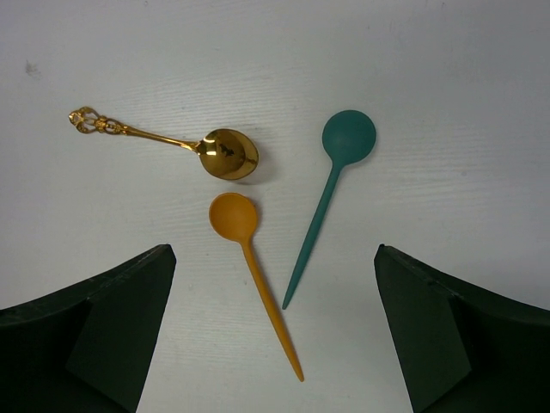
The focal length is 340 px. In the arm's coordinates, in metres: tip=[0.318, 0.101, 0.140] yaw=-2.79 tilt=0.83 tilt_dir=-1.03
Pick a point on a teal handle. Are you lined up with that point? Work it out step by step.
Teal handle: at (315, 224)
Going straight down, the gripper lands at: (309, 223)
Gap right in the picture ≈ 0.005 m
Gap up in the picture ≈ -0.001 m
Picture right, in the arm's axes = (cos(yaw), sin(yaw)) = (cos(-2.79), sin(-2.79)) = (-0.939, -0.344)
Picture up, in the arm's axes = (-sin(yaw), cos(yaw)) = (0.344, -0.939)
Move = gap right × picture right + gap up × picture up = 0.005 × (-0.939, -0.344) + (-0.001) × (0.344, -0.939) = (-0.005, -0.001) m
Goal = tip + move = (0.318, 0.101) + (-0.005, -0.001) = (0.313, 0.100) m
Length of the move = √((-0.005)² + (-0.001)²) = 0.005 m
Lined up (within 0.02 m)? 0.005 < 0.02, so yes
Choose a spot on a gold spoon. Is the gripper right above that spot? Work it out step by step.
Gold spoon: at (228, 155)
Going straight down, the gripper lands at: (309, 223)
Gap right in the picture ≈ -0.063 m
Gap up in the picture ≈ 0.056 m
Picture right, in the arm's axes = (cos(yaw), sin(yaw)) = (cos(-2.79), sin(-2.79)) = (-0.939, -0.344)
Picture up, in the arm's axes = (-sin(yaw), cos(yaw)) = (0.344, -0.939)
Move = gap right × picture right + gap up × picture up = -0.063 × (-0.939, -0.344) + 0.056 × (0.344, -0.939) = (0.078, -0.031) m
Goal = tip + move = (0.318, 0.101) + (0.078, -0.031) = (0.396, 0.070) m
Length of the move = √(0.078² + (-0.031)²) = 0.084 m
Lined up (within 0.02 m)? 0.084 ≥ 0.02, so no
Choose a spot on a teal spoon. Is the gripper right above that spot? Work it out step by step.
Teal spoon: at (348, 132)
Going straight down, the gripper lands at: (309, 223)
Gap right in the picture ≈ 0.032 m
Gap up in the picture ≈ 0.072 m
Picture right, in the arm's axes = (cos(yaw), sin(yaw)) = (cos(-2.79), sin(-2.79)) = (-0.939, -0.344)
Picture up, in the arm's axes = (-sin(yaw), cos(yaw)) = (0.344, -0.939)
Move = gap right × picture right + gap up × picture up = 0.032 × (-0.939, -0.344) + 0.072 × (0.344, -0.939) = (-0.005, -0.079) m
Goal = tip + move = (0.318, 0.101) + (-0.005, -0.079) = (0.313, 0.022) m
Length of the move = √((-0.005)² + (-0.079)²) = 0.079 m
Lined up (within 0.02 m)? 0.079 ≥ 0.02, so no
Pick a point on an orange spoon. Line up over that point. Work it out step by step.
Orange spoon: at (234, 217)
Going straight down, the gripper lands at: (309, 223)
Gap right in the picture ≈ -0.065 m
Gap up in the picture ≈ 0.005 m
Picture right, in the arm's axes = (cos(yaw), sin(yaw)) = (cos(-2.79), sin(-2.79)) = (-0.939, -0.344)
Picture up, in the arm's axes = (-sin(yaw), cos(yaw)) = (0.344, -0.939)
Move = gap right × picture right + gap up × picture up = -0.065 × (-0.939, -0.344) + 0.005 × (0.344, -0.939) = (0.063, 0.018) m
Goal = tip + move = (0.318, 0.101) + (0.063, 0.018) = (0.381, 0.119) m
Length of the move = √(0.063² + 0.018²) = 0.066 m
Already lined up (within 0.02 m)? 0.066 ≥ 0.02, so no
